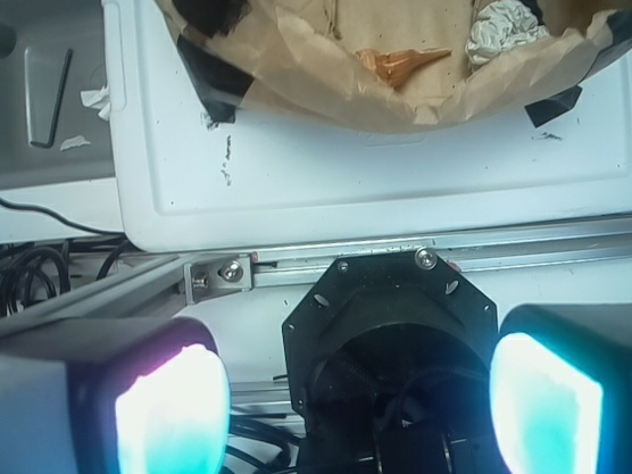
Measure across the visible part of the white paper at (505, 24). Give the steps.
Physical size: about 4.8 cm
Edge pixels: (466, 43), (532, 13)
Size in the image = sqrt((532 - 466)^2 + (43 - 13)^2) = 72 px
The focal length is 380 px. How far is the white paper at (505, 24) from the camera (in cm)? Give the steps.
Distance from the camera = focal length * physical size / size in the image = 380 * 4.8 / 72 = 25.3 cm
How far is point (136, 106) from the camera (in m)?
0.29
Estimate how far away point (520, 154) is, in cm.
27.9
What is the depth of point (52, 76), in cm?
32.3
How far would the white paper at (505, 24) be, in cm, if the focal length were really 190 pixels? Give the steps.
Distance from the camera = focal length * physical size / size in the image = 190 * 4.8 / 72 = 12.7 cm
